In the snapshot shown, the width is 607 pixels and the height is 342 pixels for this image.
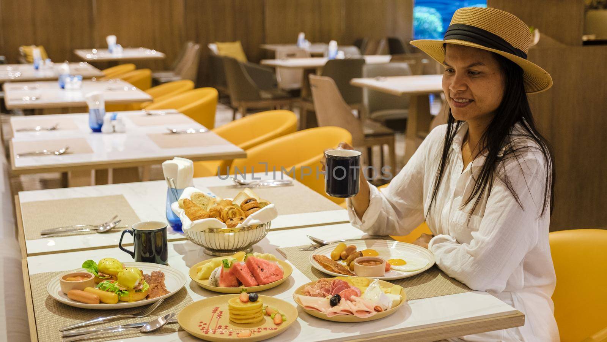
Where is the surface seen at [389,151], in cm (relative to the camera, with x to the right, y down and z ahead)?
(71, -16, 536)

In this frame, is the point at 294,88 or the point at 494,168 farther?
the point at 294,88

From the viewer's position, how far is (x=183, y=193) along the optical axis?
1814 mm

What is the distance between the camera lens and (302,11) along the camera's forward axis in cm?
1180

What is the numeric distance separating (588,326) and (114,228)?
1365 mm

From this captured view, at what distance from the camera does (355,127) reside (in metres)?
5.06

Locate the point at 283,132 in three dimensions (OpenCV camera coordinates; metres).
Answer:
(-0.12, -0.23, 3.78)

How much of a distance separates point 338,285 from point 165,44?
10.5m

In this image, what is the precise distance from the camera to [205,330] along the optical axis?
1.23m

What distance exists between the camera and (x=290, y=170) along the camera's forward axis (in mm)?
2926

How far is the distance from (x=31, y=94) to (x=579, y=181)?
3.89 meters

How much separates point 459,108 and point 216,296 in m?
0.77

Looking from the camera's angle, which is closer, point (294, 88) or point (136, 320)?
point (136, 320)

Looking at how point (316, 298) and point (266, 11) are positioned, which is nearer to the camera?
point (316, 298)

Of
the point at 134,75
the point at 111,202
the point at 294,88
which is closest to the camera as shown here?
the point at 111,202

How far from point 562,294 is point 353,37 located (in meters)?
10.8

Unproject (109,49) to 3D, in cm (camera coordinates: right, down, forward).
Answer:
(-283, -177, 953)

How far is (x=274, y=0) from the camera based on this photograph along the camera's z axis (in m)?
11.6

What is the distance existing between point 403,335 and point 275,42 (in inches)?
427

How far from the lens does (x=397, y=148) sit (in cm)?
727

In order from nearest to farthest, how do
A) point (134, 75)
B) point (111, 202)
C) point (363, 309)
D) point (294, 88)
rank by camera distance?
1. point (363, 309)
2. point (111, 202)
3. point (134, 75)
4. point (294, 88)

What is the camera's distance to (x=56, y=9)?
35.0 feet

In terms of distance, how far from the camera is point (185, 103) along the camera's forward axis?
17.3 ft
